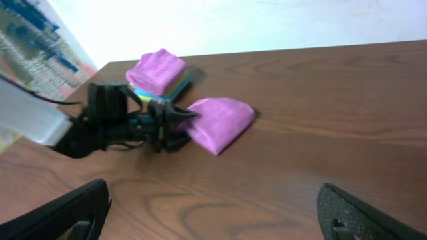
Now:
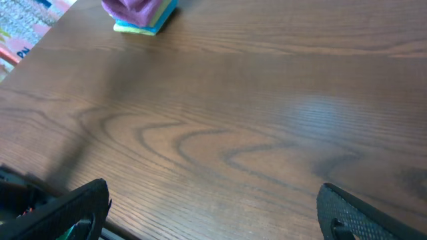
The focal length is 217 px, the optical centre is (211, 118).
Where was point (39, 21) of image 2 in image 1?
[65, 83]
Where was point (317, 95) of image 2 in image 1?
[317, 174]
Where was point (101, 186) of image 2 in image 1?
on the gripper
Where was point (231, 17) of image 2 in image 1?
[237, 95]
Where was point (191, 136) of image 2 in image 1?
[197, 208]
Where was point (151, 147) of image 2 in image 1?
[157, 217]
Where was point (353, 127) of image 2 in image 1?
hidden
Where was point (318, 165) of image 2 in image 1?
out of view
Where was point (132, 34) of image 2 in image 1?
[148, 103]
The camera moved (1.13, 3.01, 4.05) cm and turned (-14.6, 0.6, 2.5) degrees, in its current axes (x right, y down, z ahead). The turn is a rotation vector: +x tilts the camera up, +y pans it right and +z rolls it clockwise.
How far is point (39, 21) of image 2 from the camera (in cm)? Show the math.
Match in image 1: (65, 83)
Lens distortion: small
Without the rotation = (65, 83) rotated by (14.6, -0.6, -2.5) degrees = (48, 29)
Parallax in x = 48 - 39 = 9 px, too small to triangulate
Depth ≈ 105.7 cm
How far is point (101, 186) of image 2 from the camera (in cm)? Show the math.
Match in image 1: it moves with the camera, so can't triangulate
Depth ≈ 9.0 cm
